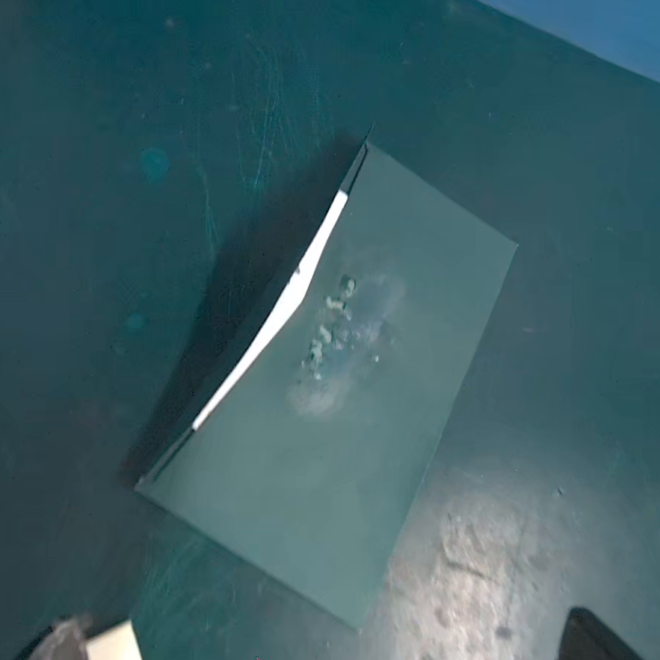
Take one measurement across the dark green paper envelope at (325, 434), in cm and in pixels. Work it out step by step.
Physical size ≈ 21.5 cm
Endpoints: (246, 559), (468, 212)
Size in pixels = sqrt((468 - 246)^2 + (559 - 212)^2) = 412 px
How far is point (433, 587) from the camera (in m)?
0.225
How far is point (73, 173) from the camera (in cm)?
24.7
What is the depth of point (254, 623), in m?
0.202
